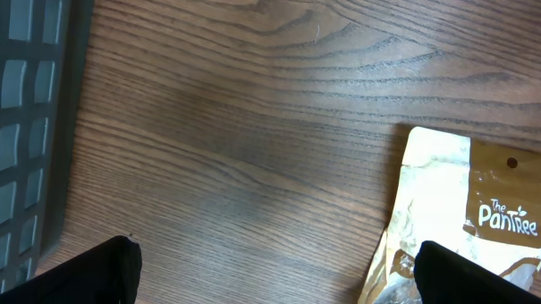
Query: Let me know the depth of the surface at [168, 286]. Use cm. Digits only.
Result: 27.1
Query: Estimate the camera's range to the surface at [222, 202]. Use cm. Digits only.
Result: 24.5
Query: How far from the camera would you say the surface at [309, 14] is, in cm? Digits only.
Result: 20.5
Query: For the surface at [100, 267] and the surface at [173, 247], whose distance to the camera is larger?
Result: surface at [173, 247]
Query: camera to the surface at [217, 139] distance pls
Use cm. Digits only.
Result: 23.2
Query: Q: distance between the surface at [309, 14] and the surface at [233, 122], in cm? Digits only.
Result: 9.7
